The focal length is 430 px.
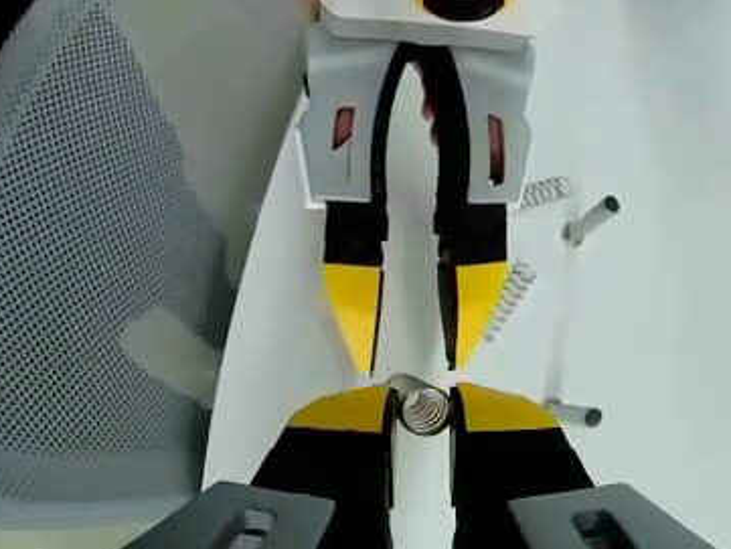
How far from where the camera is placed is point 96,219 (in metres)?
0.197

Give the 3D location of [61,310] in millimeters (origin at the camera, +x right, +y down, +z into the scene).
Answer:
(-156, 26, 181)

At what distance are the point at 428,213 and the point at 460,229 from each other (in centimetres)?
12.4

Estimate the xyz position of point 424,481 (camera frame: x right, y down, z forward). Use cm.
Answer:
(3.2, 12.6, 23.6)

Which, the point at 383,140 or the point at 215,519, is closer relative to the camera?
the point at 215,519

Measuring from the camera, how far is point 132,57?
0.196 metres

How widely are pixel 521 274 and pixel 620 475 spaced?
0.159 metres

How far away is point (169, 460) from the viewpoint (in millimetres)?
232

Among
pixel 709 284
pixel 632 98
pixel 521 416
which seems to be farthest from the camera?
pixel 632 98

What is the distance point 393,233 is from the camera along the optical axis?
0.271 metres

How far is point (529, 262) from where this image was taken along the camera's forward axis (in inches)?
10.41

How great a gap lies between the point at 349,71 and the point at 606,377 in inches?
9.50

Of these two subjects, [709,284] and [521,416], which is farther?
[709,284]

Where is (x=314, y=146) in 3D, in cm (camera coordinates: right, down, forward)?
(-1.8, -4.3, 14.3)

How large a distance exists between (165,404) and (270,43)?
0.264m

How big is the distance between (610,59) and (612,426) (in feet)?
1.007

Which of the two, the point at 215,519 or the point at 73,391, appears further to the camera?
the point at 73,391

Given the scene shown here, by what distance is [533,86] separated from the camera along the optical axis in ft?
0.970

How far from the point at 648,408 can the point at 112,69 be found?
394 mm

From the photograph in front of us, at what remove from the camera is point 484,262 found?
0.155 metres

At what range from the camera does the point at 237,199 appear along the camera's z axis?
0.291 metres

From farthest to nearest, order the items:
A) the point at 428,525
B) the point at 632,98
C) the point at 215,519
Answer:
the point at 632,98 > the point at 428,525 > the point at 215,519

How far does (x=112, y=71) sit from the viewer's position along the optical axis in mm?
189
